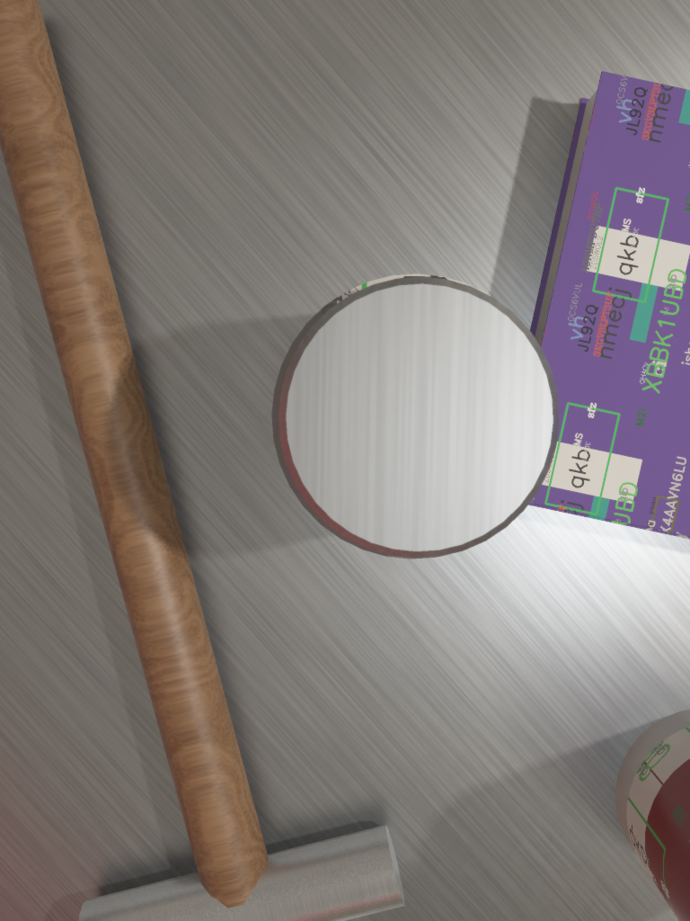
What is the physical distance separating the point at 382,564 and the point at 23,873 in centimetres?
17.3

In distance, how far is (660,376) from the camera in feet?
1.059

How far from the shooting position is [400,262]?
0.349 m

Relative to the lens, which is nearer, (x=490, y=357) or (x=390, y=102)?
(x=490, y=357)

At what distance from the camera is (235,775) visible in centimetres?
33.9

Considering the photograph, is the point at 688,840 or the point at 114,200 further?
the point at 114,200

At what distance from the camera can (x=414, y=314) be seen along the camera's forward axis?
0.242m

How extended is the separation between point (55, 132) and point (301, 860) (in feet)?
0.847

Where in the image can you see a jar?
(415, 416)

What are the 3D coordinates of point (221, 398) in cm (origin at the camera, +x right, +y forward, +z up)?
(-4.4, 35.2, 2.2)

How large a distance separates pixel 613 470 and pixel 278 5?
0.645ft

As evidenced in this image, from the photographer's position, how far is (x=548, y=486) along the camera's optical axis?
1.066 feet

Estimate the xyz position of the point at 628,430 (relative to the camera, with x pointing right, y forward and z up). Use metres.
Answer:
(0.093, 0.324, 0.010)

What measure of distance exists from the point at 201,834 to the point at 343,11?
0.286 meters

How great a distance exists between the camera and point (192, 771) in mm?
334

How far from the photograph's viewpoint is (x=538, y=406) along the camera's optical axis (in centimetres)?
24.3

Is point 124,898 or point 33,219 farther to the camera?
point 124,898

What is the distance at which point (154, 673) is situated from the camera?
334 millimetres
